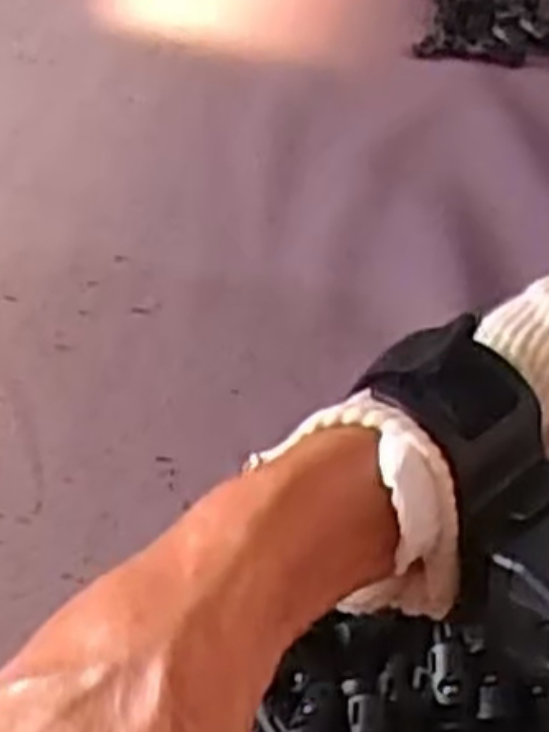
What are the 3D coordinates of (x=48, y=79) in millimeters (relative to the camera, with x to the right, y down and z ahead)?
(-115, -145, 553)

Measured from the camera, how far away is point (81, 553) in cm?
40.5

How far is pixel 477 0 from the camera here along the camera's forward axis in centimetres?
58.6

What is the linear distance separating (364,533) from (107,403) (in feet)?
0.649

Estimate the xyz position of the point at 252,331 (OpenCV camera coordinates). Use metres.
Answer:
(-0.009, -0.015, 0.468)

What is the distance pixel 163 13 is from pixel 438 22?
14.9 cm

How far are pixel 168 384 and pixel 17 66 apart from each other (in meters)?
0.208

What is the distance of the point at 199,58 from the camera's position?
57.6 centimetres

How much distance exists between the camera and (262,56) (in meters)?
0.587

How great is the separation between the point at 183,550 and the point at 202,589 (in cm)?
1.3

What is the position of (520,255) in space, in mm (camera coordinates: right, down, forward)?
(112, -50, 497)

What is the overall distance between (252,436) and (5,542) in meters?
0.103

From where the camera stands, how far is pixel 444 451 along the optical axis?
0.882 feet

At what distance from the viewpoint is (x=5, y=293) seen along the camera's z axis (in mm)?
474

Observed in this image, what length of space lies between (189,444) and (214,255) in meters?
0.100

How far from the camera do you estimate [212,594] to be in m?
0.232

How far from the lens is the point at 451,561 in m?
0.279

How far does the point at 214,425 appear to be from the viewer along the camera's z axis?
44.0 cm
